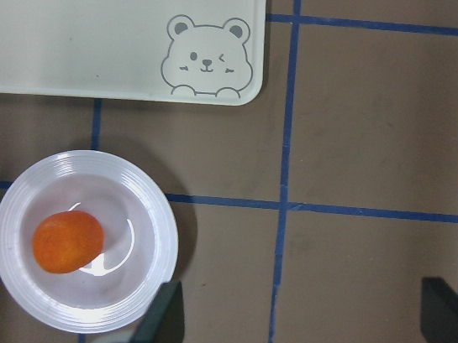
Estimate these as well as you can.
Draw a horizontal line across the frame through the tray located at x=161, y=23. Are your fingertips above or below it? below
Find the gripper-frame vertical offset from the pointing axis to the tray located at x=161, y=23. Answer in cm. up: 18.4 cm
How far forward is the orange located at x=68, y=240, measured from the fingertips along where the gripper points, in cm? 26.8 cm
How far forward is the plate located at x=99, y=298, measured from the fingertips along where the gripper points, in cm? 31.6 cm
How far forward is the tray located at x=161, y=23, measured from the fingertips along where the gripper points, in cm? 35.4 cm
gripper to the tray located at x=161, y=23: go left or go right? left
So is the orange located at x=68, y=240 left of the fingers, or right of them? left
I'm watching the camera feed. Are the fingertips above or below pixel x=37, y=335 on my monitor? above
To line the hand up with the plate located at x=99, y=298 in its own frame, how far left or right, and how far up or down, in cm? left: 22.9 cm, down: 16.2 cm
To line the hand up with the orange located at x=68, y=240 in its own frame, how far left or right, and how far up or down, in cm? left: 23.9 cm, down: 7.0 cm
